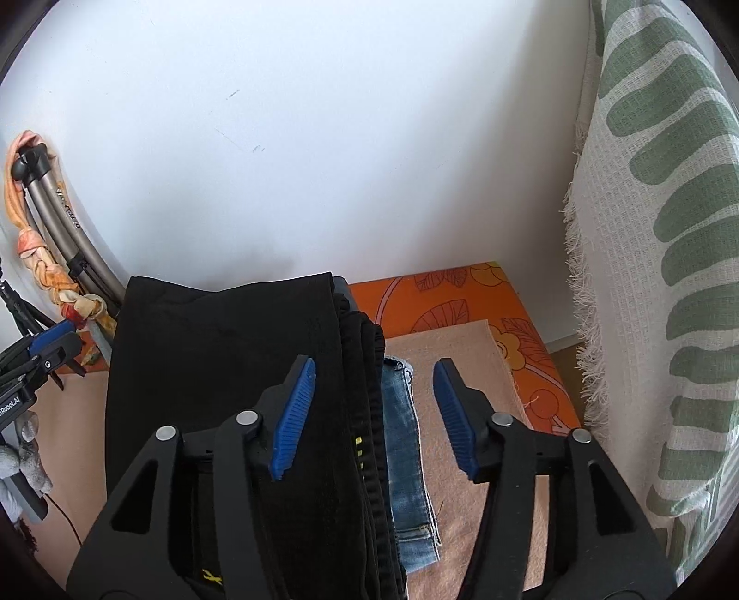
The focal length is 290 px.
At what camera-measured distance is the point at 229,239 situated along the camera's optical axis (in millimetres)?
307

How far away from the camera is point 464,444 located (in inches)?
3.02

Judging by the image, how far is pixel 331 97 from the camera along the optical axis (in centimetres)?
23.1

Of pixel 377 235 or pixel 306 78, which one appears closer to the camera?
pixel 306 78

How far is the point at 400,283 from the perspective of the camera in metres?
0.330

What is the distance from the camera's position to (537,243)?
1.213ft

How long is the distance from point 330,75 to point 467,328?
0.960 ft

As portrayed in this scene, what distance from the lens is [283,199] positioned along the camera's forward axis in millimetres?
293

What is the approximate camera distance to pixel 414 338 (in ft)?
0.912

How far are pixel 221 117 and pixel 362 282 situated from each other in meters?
0.246

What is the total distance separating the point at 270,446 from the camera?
0.219 feet

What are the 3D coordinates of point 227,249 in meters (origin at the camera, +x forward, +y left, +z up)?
(0.313, 0.171, 0.059)

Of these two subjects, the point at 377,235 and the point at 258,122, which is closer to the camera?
the point at 258,122

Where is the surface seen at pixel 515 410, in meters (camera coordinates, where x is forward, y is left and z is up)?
(0.220, -0.132, -0.100)

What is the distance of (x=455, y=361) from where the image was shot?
25.8 cm

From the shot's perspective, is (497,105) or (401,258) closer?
(497,105)

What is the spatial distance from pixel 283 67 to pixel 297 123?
0.217ft

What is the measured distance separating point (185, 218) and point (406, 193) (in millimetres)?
259

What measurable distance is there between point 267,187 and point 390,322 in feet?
0.643

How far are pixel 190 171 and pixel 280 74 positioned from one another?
140 mm

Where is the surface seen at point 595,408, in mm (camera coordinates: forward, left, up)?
(179, -199, -97)
